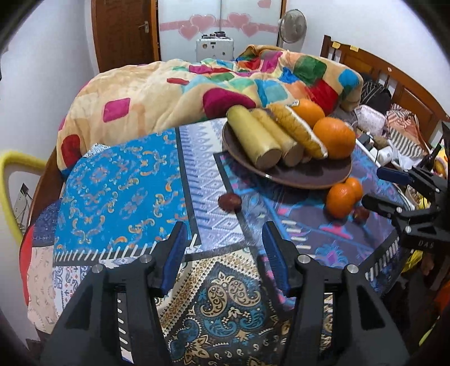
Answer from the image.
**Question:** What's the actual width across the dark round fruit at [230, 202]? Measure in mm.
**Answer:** 24 mm.

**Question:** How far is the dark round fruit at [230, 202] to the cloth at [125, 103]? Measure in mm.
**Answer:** 461 mm.

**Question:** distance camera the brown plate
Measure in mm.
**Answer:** 197 mm.

